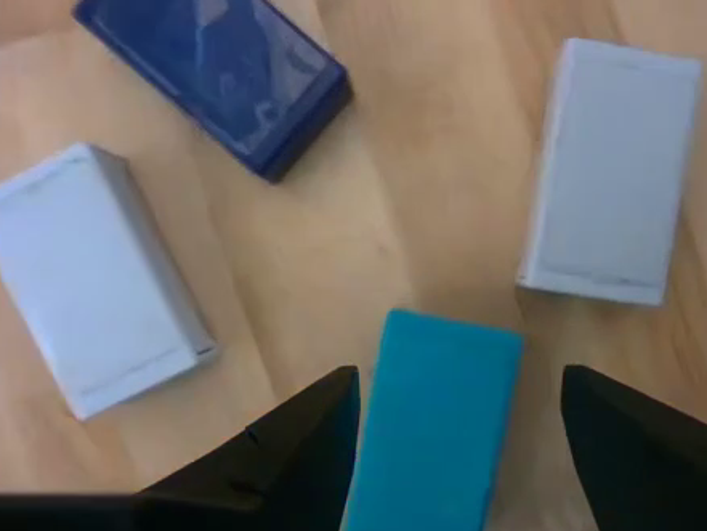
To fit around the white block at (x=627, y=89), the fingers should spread 35 millimeters.
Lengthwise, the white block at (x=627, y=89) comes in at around 61 millimeters.
